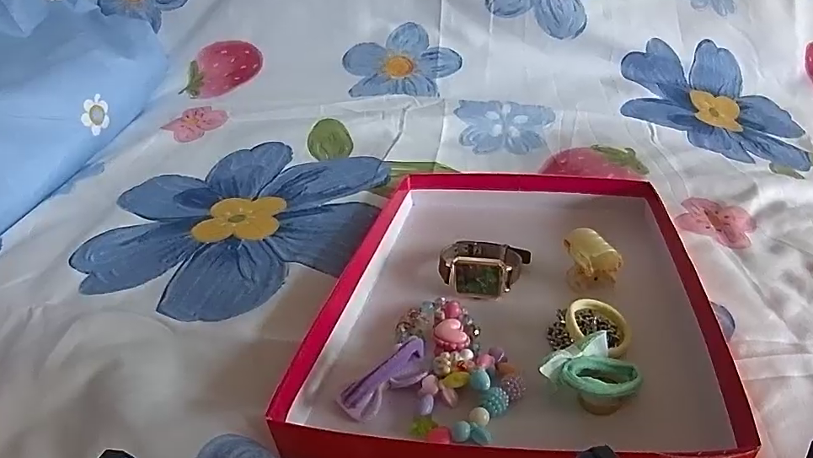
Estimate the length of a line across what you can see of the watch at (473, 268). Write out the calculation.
Actual size ≈ 6.0 cm
Opposite edges: (438, 266), (521, 273)
Size in the image = sqrt((521 - 438)^2 + (273 - 266)^2) = 83 px
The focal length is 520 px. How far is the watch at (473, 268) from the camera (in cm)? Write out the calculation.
Depth = focal length * actual size / size in the image = 520 * 6.0 / 83 = 37.6 cm
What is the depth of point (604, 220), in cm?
40.2
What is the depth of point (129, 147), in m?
0.576
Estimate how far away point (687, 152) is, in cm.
50.5
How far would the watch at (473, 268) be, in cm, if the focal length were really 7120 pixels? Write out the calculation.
Depth = focal length * actual size / size in the image = 7120 * 6.0 / 83 = 514.7 cm
